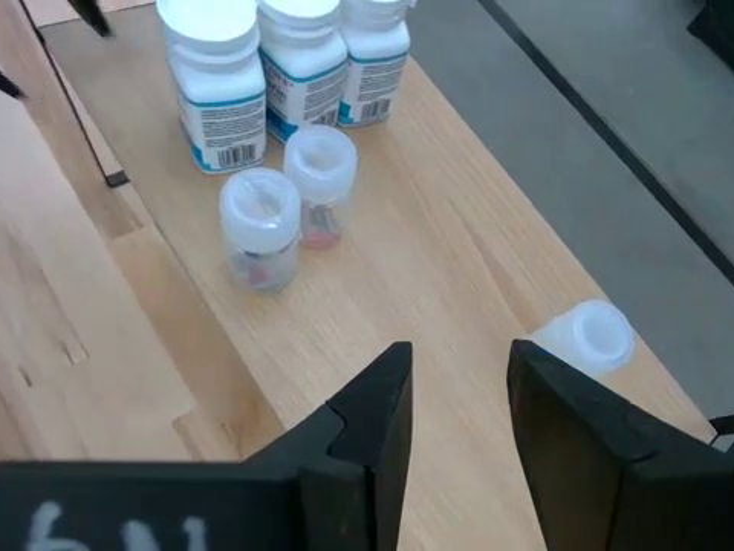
**Question:** Ignore everything else; how wide is the small bottle near column 259, row 196 (millimetres)?
**Answer:** about 30 mm

